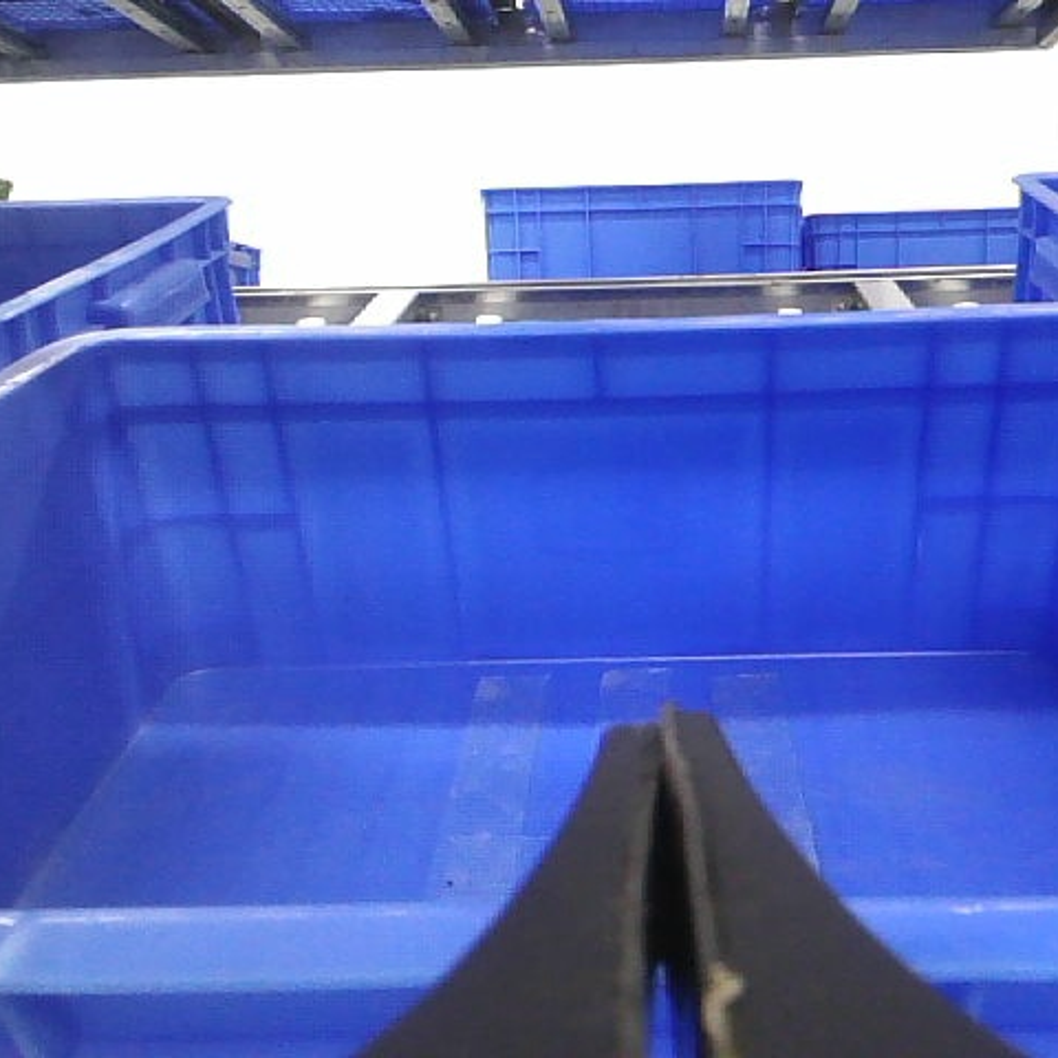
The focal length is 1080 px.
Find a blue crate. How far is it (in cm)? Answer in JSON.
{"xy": [679, 230], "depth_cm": 130.6}
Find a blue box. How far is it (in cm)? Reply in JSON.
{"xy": [307, 605], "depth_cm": 47.0}
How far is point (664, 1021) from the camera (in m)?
0.103
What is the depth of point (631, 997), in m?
0.068
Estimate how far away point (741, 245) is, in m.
1.310
